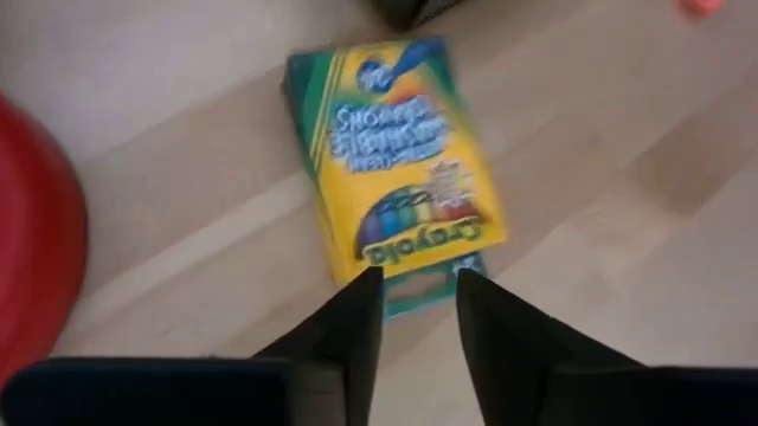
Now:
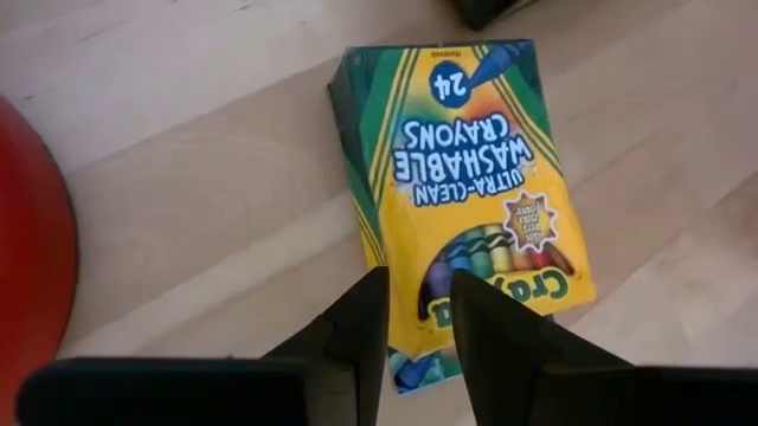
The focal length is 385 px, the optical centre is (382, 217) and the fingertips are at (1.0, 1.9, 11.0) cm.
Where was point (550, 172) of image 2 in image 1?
[465, 142]
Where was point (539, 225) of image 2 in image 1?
[456, 185]
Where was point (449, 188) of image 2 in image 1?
[376, 159]
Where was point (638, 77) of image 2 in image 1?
[552, 63]
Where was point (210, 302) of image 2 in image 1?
[195, 259]
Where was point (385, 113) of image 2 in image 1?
[321, 103]
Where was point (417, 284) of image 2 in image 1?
[353, 234]
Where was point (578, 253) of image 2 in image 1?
[491, 205]
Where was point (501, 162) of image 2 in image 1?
[420, 137]
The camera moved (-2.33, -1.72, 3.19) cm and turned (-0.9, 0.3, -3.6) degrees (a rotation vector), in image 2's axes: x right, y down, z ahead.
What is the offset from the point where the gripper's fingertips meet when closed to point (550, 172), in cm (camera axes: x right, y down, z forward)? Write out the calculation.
Match in image 1: (465, 142)
Lens distortion: small
With the camera's turn undone = (465, 142) rotated by (0.9, -0.3, 3.6) degrees = (468, 141)
Disparity in x = 468 − 550 = -82 px
Pixels from centre = 468 − 382 = 86 px
Depth = (focal length × move right − pixels from centre × move ahead) / disparity = (385 × (-2.33) − 86 × 3.19) / (-82) = (-897.05 − 274.34) / (-82) = -1171.39 / (-82) = 14.3 cm
Right of the camera = (x − centre x) × depth / focal length = (550 − 382) × 14.3 / 385 = 6.2 cm
Down from the camera = (y − centre y) × depth / focal length = (172 − 217) × 14.3 / 385 = -1.7 cm
Offset = (right, down, depth) − fingertips = (6.2, -1.7, 14.3) − (1.0, 1.9, 11.0) = (5.2, -3.6, 3.3) cm
If I closed now, would that point be between the fingertips? no
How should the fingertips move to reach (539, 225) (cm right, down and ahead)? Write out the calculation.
Match in image 1: (456, 185)
Lens distortion: small
With the camera's turn undone = (456, 185) rotated by (0.9, -0.3, 3.6) degrees = (456, 184)
Disparity in x = 456 − 539 = -83 px
Pixels from centre = 456 − 382 = 74 px
Depth = (focal length × move right − pixels from centre × move ahead) / disparity = (385 × (-2.33) − 74 × 3.19) / (-83) = (-897.05 − 236.06) / (-83) = -1133.11 / (-83) = 13.7 cm
Right of the camera = (x − centre x) × depth / focal length = (539 − 382) × 13.7 / 385 = 5.6 cm
Down from the camera = (y − centre y) × depth / focal length = (225 − 217) × 13.7 / 385 = 0.3 cm
Offset = (right, down, depth) − fingertips = (5.6, 0.3, 13.7) − (1.0, 1.9, 11.0) = (4.6, -1.6, 2.7) cm
If I closed now, would that point be between the fingertips? no
